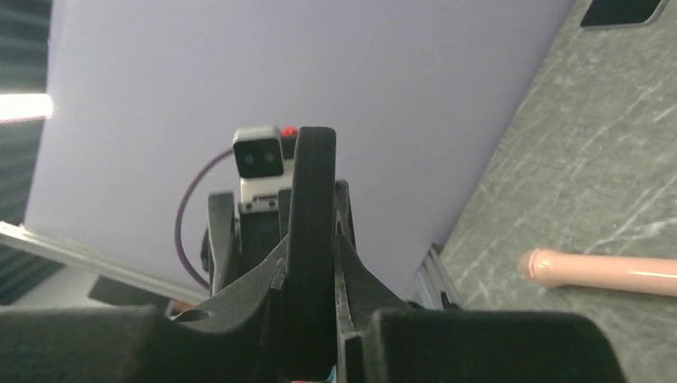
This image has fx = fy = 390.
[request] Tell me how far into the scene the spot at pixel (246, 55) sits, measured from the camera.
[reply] That's 74.8 cm.
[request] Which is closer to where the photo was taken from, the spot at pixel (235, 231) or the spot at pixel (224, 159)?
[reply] The spot at pixel (235, 231), I think.
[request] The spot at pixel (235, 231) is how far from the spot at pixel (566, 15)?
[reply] The distance is about 75.2 cm.
